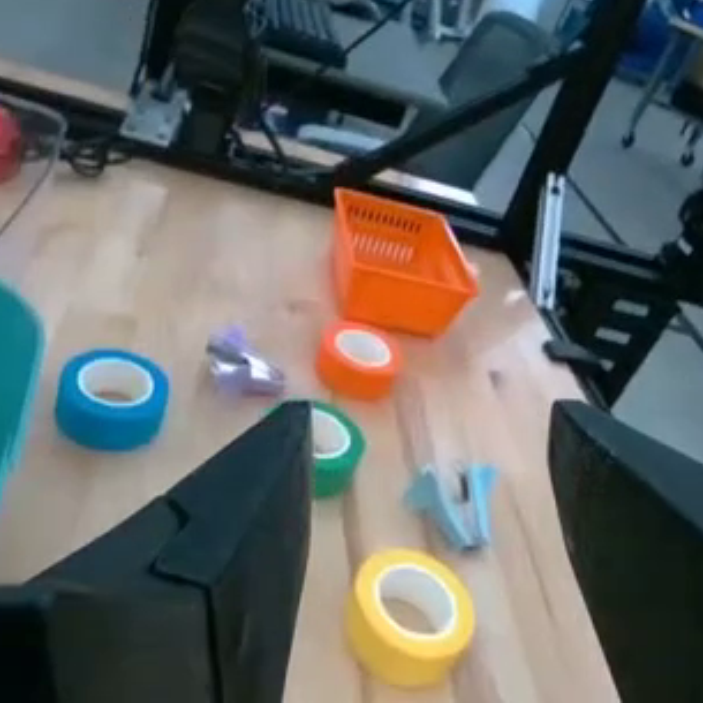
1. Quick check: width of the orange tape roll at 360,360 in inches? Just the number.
2.2
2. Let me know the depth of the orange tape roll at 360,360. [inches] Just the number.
21.0
